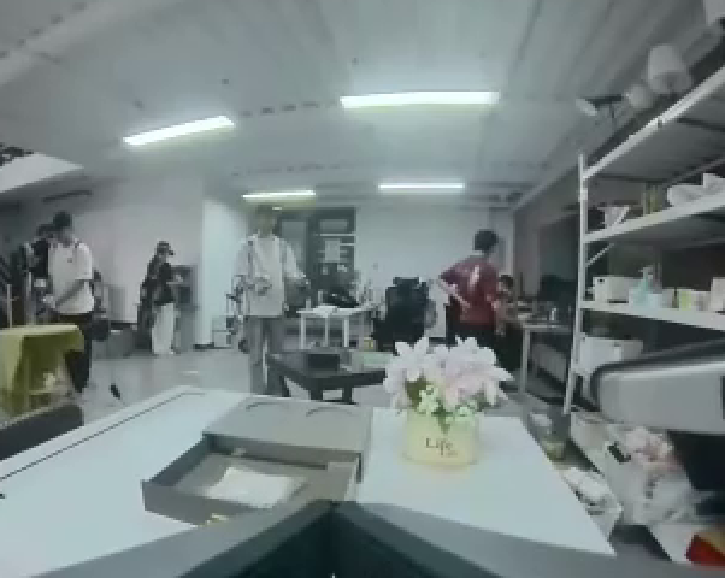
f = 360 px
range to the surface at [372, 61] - 2.81 m
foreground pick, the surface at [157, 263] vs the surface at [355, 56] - the surface at [355, 56]
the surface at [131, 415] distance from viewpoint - 0.60 m
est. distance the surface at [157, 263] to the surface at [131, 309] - 1.31 m
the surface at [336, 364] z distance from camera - 1.75 m
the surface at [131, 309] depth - 5.13 m
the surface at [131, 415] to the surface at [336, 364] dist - 1.20 m
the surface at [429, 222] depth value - 5.41 m
